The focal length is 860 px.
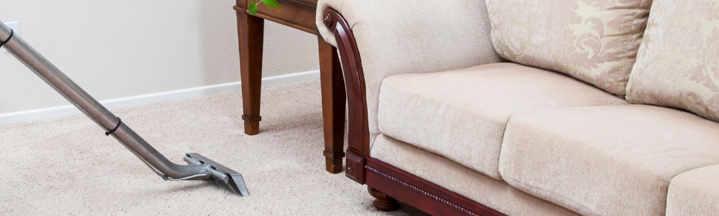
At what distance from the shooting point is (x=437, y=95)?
74.5 inches

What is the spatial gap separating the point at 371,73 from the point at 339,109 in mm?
506

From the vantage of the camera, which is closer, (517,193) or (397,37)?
(517,193)

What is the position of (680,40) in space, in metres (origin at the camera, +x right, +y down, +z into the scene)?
(0.65, -0.14, 1.75)

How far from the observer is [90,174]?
2.54 metres

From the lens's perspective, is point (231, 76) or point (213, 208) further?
point (231, 76)

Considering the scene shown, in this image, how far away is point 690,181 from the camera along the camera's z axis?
138 cm

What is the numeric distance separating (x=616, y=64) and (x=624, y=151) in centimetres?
47

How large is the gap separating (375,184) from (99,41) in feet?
4.90

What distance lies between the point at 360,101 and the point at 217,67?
1501mm

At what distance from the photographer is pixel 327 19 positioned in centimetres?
210

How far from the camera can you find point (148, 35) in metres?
3.30

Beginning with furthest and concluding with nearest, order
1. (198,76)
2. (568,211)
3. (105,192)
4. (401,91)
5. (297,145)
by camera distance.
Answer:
(198,76)
(297,145)
(105,192)
(401,91)
(568,211)

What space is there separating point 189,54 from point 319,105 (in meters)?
0.55

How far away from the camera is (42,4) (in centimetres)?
303

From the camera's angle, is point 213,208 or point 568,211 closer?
point 568,211

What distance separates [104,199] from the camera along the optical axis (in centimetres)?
233

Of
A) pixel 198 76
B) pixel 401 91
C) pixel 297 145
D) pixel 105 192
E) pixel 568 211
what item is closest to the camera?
pixel 568 211

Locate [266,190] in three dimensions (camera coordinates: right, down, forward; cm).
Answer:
(-26, 23, 240)

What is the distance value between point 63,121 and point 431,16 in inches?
62.2

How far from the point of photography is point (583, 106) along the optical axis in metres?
1.83

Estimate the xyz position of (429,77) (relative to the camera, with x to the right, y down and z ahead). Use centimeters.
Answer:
(16, -7, 202)

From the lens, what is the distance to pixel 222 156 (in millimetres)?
2716
